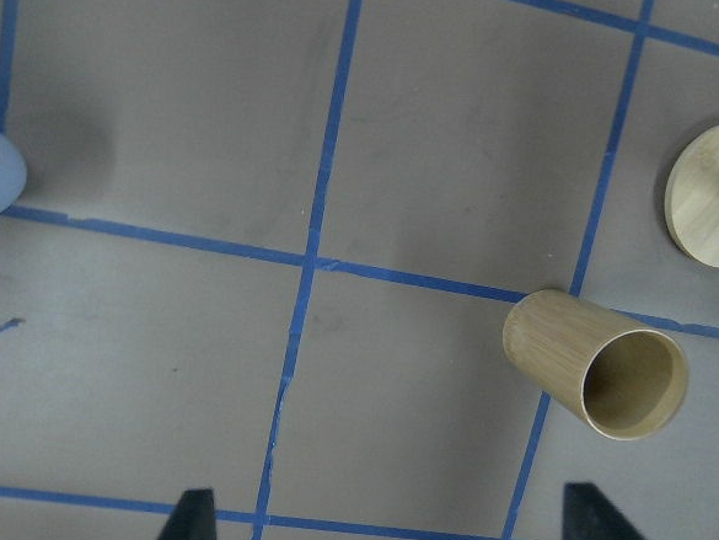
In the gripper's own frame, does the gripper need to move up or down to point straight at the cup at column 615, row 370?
Shift down.
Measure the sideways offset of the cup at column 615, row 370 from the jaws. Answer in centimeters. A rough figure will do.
I'd say 20 cm right.
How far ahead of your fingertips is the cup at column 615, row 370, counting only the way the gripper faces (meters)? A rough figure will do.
0.29 m ahead.
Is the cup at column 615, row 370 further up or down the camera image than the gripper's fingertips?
The cup at column 615, row 370 is further up in the camera image.
